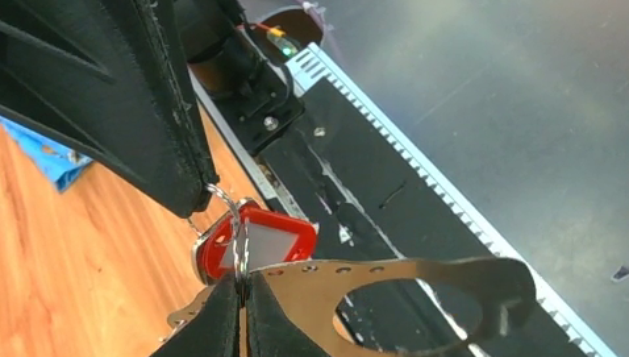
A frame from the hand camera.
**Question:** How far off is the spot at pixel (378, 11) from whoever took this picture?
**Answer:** 0.579 meters from the camera.

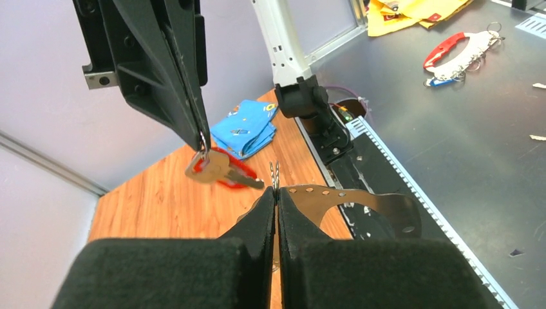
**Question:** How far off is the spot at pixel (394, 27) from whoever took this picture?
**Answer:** 0.706 meters from the camera.

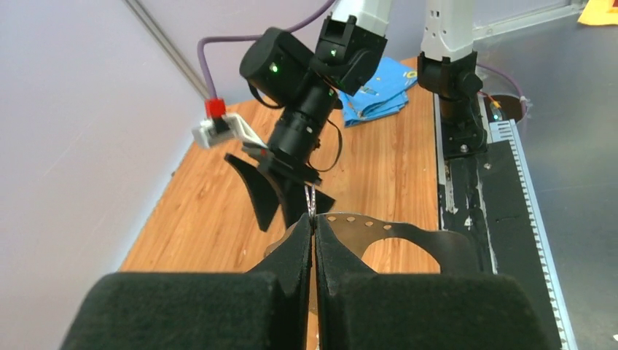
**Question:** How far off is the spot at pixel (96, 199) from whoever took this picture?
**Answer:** 0.730 meters from the camera.

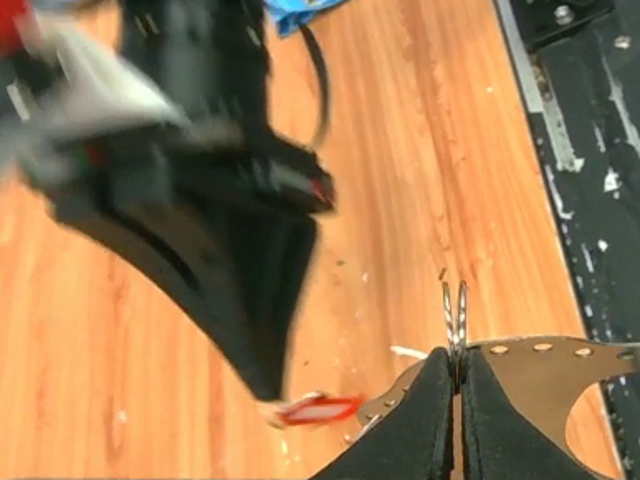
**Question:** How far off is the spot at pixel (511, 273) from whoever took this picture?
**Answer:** 0.441 meters from the camera.

